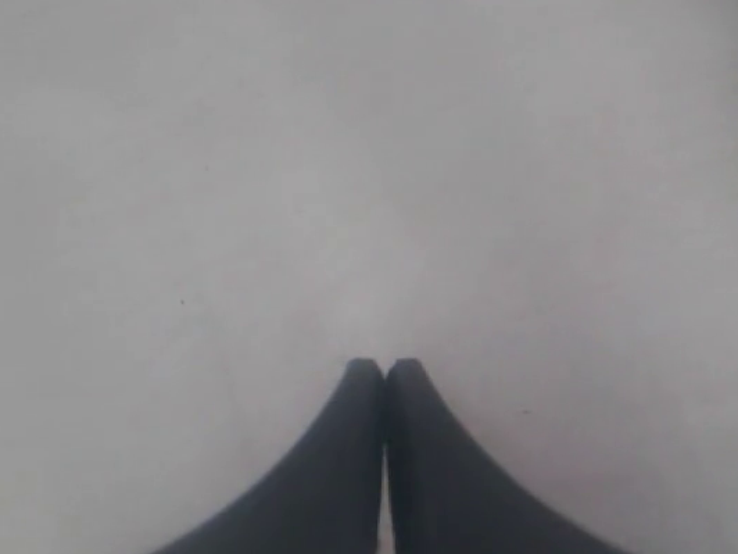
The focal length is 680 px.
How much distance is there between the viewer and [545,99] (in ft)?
0.754

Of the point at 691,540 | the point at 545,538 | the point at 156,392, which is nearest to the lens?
the point at 545,538

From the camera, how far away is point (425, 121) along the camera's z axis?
0.236 m

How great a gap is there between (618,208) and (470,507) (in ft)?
0.560

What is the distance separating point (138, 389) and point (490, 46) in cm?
17.0

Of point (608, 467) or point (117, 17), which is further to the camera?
point (117, 17)

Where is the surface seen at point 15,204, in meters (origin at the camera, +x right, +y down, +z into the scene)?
(-0.130, -0.027, 0.258)

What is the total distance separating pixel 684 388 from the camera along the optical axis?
0.209 m

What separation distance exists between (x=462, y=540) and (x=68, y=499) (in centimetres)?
21.0

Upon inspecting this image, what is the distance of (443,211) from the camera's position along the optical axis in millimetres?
230

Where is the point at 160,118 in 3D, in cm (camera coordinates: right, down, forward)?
(-7.7, -5.9, 25.3)

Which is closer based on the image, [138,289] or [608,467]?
[608,467]

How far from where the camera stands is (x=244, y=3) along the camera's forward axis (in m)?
0.255

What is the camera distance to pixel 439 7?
24.1cm

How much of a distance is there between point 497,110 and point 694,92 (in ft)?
0.211

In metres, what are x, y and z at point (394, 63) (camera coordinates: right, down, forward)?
(0.009, -0.077, 0.241)

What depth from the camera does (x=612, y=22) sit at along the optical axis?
0.230m

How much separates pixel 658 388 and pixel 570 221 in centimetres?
5.8

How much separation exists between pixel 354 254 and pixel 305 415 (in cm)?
5.5

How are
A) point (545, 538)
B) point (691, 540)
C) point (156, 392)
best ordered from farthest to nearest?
point (156, 392), point (691, 540), point (545, 538)

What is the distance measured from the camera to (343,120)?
0.241 meters

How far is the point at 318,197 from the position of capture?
0.781ft
